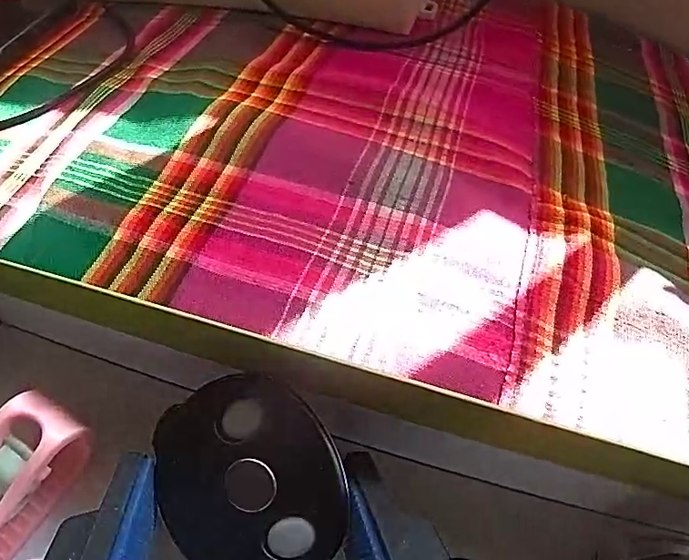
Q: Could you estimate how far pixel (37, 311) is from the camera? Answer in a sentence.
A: It's roughly 12.7 centimeters from the lens.
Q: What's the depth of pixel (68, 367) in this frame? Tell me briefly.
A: Somewhere near 13.5 centimeters.
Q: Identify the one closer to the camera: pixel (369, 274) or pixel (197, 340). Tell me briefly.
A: Pixel (197, 340), I think.
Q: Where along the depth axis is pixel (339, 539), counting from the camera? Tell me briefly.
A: 10.0 centimeters.
